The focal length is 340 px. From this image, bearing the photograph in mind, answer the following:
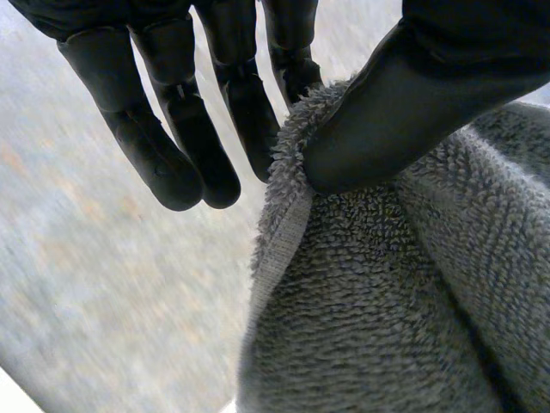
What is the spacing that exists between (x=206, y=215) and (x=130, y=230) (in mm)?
140

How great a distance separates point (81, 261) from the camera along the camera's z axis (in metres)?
0.595

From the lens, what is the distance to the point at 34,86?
1.938 ft

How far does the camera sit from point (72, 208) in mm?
596

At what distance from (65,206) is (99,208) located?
56 mm

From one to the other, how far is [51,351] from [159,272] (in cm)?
22.2

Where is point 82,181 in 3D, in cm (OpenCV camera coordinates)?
(-34.7, -4.9, 60.1)

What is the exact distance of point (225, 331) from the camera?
64.2 centimetres

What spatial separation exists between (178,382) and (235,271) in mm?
228

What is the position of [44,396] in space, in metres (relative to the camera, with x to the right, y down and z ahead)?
(-0.397, 0.321, 0.574)

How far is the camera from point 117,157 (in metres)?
0.614

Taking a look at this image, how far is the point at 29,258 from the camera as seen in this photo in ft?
1.901

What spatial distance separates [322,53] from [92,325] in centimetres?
68.8

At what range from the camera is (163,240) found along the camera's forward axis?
624mm

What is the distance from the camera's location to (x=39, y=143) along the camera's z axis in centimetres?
59.0

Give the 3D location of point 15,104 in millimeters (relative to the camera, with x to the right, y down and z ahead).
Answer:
(-456, -184, 585)

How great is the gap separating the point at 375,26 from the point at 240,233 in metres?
0.530

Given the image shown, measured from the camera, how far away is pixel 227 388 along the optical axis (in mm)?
639
